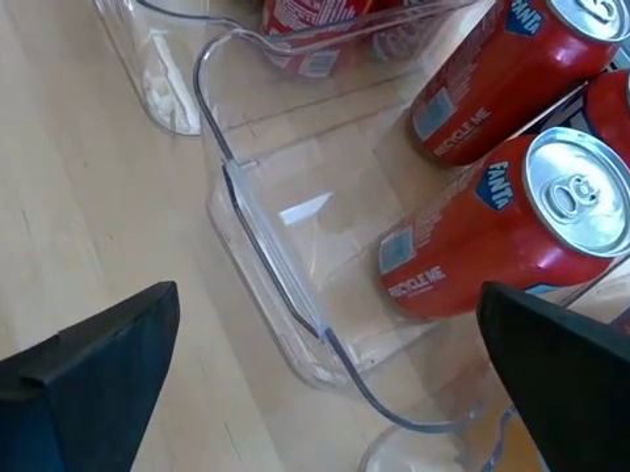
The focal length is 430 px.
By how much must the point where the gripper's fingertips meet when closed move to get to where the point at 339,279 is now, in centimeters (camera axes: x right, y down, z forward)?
(0.9, 0.8, 15.7)

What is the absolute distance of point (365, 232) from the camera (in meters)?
0.281

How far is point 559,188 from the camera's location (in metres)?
0.165

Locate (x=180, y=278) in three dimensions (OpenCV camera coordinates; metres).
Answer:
(-0.076, 0.024, 0.239)

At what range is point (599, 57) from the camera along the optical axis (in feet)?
0.698

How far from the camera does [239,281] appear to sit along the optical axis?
0.814ft

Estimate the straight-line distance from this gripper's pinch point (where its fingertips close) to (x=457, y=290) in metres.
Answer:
0.115

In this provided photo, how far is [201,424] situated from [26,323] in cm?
10.3

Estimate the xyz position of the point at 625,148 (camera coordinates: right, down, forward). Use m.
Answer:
(0.142, -0.040, 0.201)

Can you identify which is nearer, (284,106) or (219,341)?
(219,341)

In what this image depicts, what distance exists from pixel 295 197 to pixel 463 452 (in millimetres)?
183

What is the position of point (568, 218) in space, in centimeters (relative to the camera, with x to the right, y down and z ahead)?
(9.3, -0.6, 16.1)

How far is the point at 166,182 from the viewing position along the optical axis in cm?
25.3

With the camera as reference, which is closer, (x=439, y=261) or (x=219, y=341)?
(x=439, y=261)

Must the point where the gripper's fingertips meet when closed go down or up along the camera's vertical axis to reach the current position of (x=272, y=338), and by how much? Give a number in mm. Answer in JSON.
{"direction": "down", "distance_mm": 40}

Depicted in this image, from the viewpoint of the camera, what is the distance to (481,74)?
24.1 cm

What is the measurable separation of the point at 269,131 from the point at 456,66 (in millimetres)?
121

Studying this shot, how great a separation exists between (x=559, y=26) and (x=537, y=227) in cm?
11.2

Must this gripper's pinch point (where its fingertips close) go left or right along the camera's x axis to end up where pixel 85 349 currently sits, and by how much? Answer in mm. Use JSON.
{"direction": "left", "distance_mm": 43}

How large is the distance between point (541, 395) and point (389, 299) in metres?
0.183

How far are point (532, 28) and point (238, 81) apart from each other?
6.94 inches

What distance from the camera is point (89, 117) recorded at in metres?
0.252

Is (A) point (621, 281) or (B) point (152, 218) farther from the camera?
(A) point (621, 281)

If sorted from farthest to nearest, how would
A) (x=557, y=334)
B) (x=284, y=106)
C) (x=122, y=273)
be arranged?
(x=284, y=106) → (x=122, y=273) → (x=557, y=334)

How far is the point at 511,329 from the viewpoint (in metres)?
0.098

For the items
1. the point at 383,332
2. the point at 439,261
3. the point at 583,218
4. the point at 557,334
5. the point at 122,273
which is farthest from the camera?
the point at 383,332

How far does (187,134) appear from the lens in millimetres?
267
